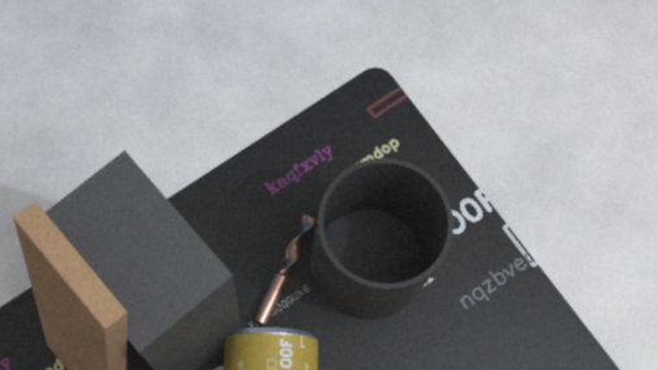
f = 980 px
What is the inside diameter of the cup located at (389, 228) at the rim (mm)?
81 mm.

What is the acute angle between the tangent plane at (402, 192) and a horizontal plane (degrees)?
90 deg.

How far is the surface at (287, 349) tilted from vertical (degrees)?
71 deg.

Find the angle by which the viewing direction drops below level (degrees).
72 deg.

